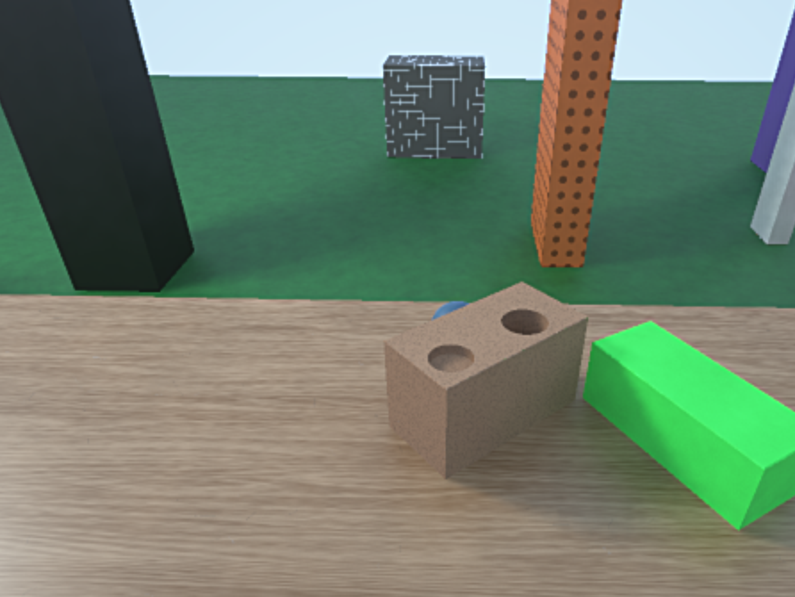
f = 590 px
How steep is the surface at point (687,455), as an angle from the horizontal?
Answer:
Around 90 deg.
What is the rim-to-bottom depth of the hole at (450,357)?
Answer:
Around 7 millimeters.
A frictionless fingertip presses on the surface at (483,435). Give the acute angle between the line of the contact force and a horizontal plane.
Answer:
Around 0 deg.
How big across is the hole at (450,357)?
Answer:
Around 28 millimeters.
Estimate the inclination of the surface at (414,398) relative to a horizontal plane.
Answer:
Around 90 deg.
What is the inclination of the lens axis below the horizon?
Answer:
Around 30 deg.
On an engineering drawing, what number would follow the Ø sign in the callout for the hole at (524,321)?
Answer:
Around 30 millimeters.
